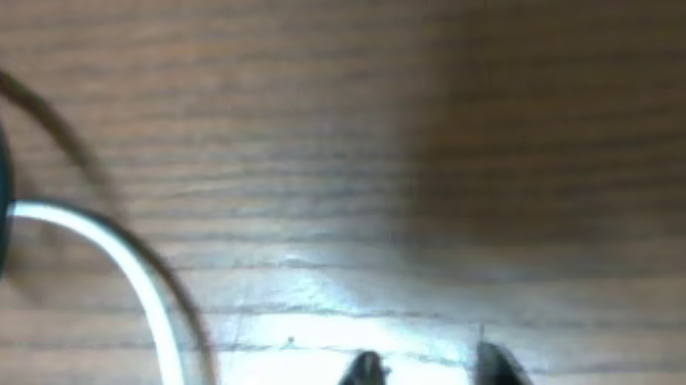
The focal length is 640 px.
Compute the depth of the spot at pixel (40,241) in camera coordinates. I'd estimate 149 mm.
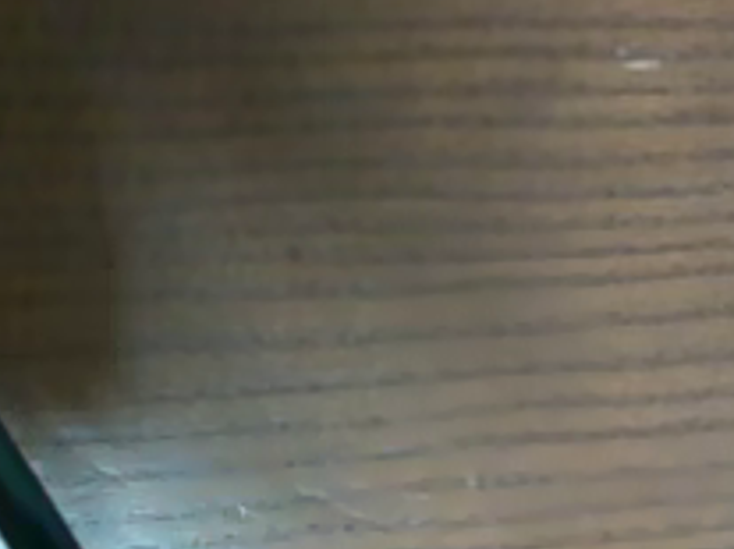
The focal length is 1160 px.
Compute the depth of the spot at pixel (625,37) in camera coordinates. I'd estimate 142 mm.
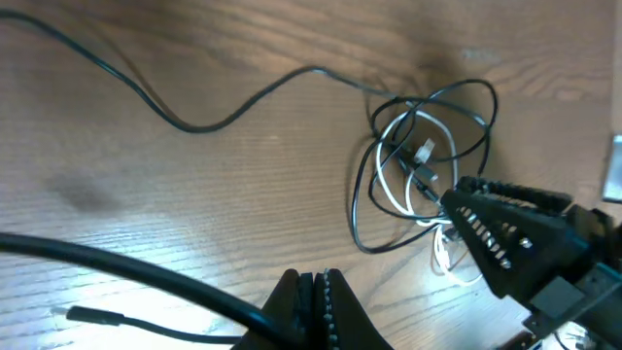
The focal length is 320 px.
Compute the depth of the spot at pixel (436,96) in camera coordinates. I'd estimate 362 mm.
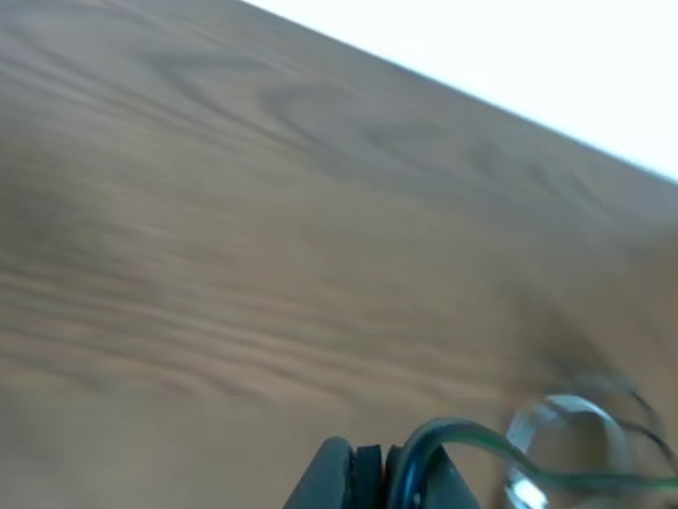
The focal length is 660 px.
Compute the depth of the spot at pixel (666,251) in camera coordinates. I'd estimate 828 mm.
